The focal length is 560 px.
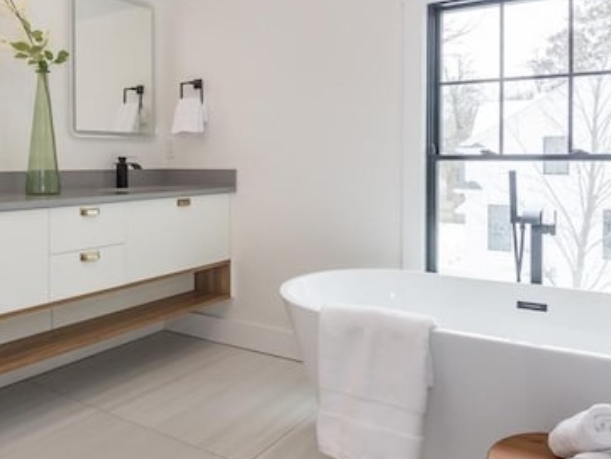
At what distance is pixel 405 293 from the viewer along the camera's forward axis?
8.91 feet

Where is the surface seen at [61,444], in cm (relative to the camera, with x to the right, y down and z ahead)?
(-97, 85, 222)

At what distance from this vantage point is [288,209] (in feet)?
10.8

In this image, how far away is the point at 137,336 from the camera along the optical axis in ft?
11.7

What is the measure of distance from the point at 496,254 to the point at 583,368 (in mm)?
1285

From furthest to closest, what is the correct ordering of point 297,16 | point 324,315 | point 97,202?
point 297,16 > point 97,202 > point 324,315

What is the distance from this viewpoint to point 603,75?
2534mm

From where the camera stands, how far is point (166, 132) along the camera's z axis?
3.66 metres

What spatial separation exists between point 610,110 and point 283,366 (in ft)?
6.73

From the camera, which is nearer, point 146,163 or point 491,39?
point 491,39

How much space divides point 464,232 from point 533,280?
0.42 m

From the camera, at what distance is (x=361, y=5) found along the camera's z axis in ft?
9.69

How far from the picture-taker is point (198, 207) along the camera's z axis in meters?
3.22

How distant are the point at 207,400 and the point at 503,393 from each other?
1466mm

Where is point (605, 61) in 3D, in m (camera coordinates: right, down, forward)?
(1.31, -0.74, 2.53)

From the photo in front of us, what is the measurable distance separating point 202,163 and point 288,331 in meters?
1.19

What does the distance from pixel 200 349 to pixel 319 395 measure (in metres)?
1.64

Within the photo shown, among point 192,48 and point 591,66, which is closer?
point 591,66

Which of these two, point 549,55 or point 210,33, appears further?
point 210,33

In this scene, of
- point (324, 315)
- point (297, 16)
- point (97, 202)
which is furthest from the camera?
point (297, 16)

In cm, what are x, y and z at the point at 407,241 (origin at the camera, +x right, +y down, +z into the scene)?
(51, 6, 291)

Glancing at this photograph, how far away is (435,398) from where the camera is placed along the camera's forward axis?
5.99 feet

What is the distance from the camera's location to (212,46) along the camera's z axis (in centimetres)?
345
